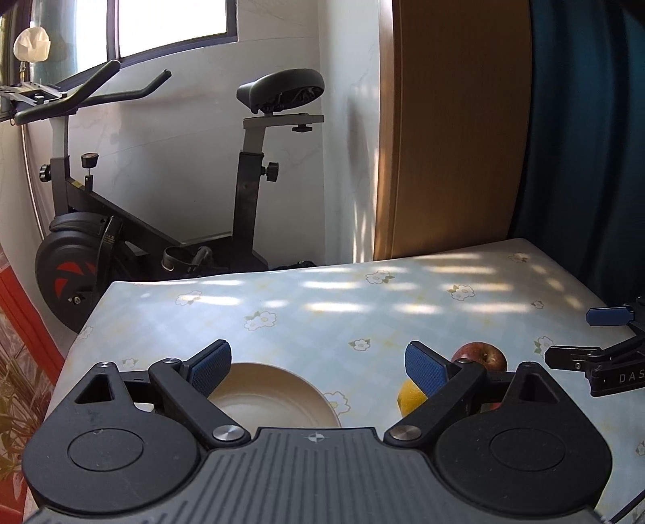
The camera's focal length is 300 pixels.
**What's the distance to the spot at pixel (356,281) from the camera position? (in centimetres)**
Approx. 47.6 centimetres

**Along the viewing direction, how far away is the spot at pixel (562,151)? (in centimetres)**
Approx. 43.6 centimetres

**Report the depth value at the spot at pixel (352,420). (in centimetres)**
Approx. 27.7 centimetres

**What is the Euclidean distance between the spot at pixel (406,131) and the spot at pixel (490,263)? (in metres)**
Approx. 0.290 metres

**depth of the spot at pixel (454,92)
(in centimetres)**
Approx. 40.5 centimetres

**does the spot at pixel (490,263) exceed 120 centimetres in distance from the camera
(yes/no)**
No

